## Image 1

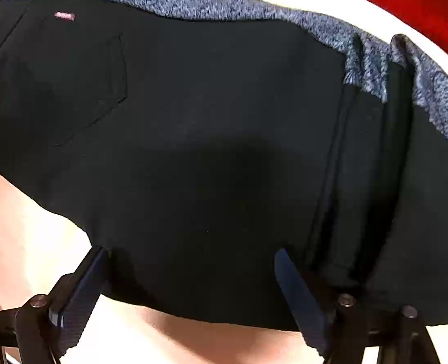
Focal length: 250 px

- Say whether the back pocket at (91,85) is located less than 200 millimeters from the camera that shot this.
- Yes
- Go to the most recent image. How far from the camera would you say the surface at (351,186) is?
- The depth is 117 millimeters.
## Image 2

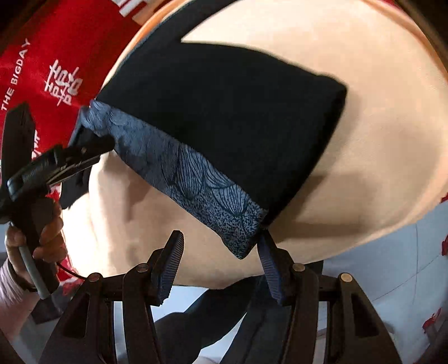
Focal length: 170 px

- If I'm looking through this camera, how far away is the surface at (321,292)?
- Roughly 62 millimeters.
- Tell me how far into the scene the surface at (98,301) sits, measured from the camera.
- Looks like 51 millimeters.
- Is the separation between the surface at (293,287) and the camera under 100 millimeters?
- Yes
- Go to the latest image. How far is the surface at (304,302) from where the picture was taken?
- 53 millimeters, roughly.
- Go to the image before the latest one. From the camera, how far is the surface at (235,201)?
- Roughly 123 millimeters.
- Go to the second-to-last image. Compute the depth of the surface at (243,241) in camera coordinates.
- It's 119 millimeters away.
